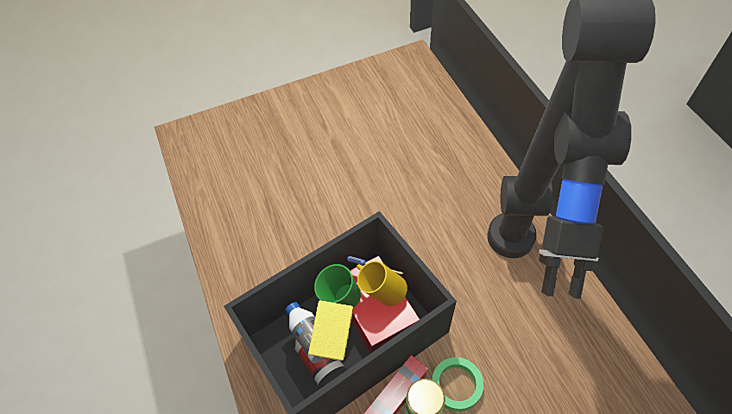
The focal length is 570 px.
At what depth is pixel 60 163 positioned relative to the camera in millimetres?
2507

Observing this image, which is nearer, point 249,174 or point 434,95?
point 249,174

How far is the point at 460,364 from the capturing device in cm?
119.3

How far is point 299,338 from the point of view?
114.5 cm

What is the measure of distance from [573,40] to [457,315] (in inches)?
27.72

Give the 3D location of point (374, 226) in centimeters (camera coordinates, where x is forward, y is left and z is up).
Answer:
(124.7, -1.8, -4.3)

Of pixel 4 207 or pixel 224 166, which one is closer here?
pixel 224 166

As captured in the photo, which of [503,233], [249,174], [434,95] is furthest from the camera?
[434,95]

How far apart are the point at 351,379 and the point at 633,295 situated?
665 millimetres

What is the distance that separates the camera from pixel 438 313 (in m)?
1.103

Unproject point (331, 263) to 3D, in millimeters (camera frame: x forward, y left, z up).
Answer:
(1249, 77, -124)

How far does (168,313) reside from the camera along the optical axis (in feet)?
6.888

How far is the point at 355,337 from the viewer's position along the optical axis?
4.117 feet

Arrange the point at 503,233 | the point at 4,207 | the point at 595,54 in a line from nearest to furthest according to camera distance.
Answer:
the point at 595,54, the point at 503,233, the point at 4,207

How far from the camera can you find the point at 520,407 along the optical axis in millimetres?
1164

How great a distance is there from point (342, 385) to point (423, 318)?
0.651 ft

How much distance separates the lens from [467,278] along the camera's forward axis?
132.7cm

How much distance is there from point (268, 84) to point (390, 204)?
59.35 inches

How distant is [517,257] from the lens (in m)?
1.345

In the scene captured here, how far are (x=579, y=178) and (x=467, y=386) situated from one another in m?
0.534

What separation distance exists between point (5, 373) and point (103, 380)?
35.6 cm

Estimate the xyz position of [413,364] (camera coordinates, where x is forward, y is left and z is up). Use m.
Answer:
(1.180, -0.099, -0.327)
